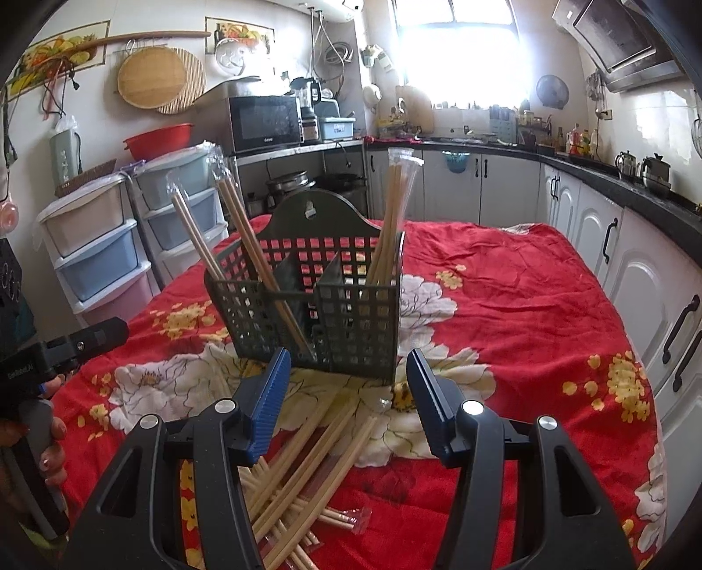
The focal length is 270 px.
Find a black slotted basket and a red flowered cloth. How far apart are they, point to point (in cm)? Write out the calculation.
Black slotted basket: at (318, 244), depth ≈ 26.6 cm
Red flowered cloth: at (505, 311), depth ≈ 29.3 cm
Offset in the image plane ≈ 23.6 cm
Depth offset = 29.3 - 26.6 = 2.7 cm
Straight-line distance = sqrt(offset in the image plane^2 + depth offset^2) = sqrt(23.6^2 + 2.7^2) = 23.8 cm
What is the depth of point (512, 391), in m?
0.191
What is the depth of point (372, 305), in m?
0.198
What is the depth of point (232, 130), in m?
0.879
